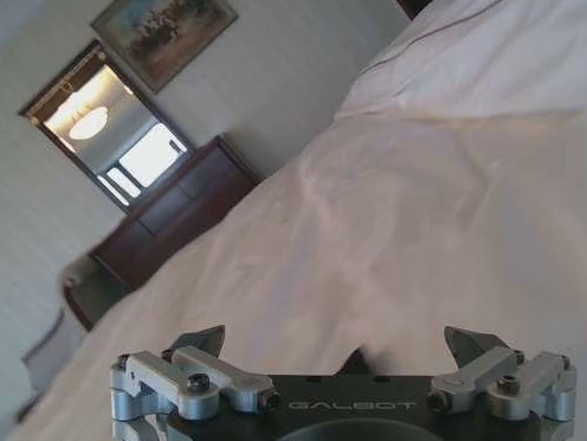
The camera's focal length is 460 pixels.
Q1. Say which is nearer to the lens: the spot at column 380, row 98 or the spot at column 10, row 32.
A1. the spot at column 380, row 98

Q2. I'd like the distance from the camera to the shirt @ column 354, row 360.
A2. around 0.33 metres

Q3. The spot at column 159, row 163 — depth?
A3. around 3.34 metres

